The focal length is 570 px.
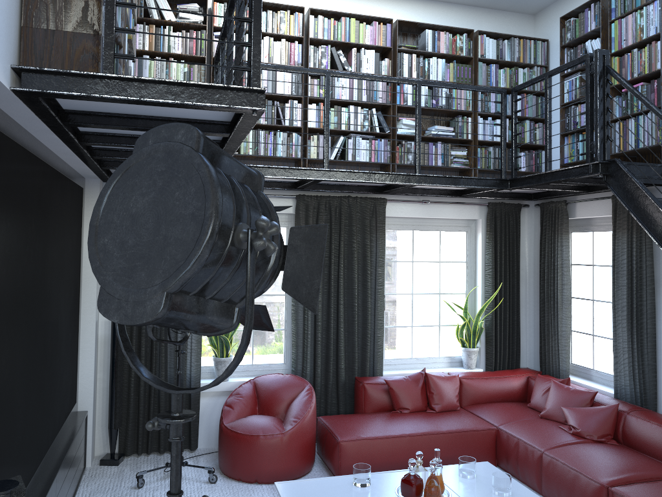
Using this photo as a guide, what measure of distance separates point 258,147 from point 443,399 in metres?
2.88

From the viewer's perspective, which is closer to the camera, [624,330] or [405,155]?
[624,330]

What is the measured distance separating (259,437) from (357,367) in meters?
1.39

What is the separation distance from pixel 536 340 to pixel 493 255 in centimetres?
109

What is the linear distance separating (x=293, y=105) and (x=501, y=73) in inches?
90.3

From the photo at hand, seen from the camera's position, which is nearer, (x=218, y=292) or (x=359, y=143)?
(x=218, y=292)

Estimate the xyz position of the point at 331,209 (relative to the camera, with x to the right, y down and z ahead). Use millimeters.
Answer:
(3, -152, 5623)

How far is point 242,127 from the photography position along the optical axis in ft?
8.84

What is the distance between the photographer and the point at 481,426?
496cm

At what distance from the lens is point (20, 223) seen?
2776 millimetres

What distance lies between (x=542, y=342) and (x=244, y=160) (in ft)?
11.8

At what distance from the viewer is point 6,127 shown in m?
2.49

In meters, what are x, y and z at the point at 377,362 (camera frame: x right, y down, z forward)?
(0.46, 1.36, 5.68)

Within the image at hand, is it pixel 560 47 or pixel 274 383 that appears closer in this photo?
pixel 274 383

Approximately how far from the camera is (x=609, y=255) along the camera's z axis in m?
5.48

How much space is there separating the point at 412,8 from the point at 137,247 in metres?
5.67

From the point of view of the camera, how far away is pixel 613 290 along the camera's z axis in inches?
199

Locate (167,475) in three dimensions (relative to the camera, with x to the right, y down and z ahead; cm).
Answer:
(-133, 203, 467)

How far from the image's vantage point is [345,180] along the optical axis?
4785 millimetres

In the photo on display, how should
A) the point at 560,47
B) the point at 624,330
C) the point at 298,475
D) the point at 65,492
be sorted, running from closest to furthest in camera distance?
the point at 65,492 → the point at 298,475 → the point at 624,330 → the point at 560,47

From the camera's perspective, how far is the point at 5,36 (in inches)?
80.1

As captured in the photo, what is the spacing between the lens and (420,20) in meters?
6.08

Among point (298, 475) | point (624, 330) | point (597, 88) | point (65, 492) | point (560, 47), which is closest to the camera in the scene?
point (65, 492)
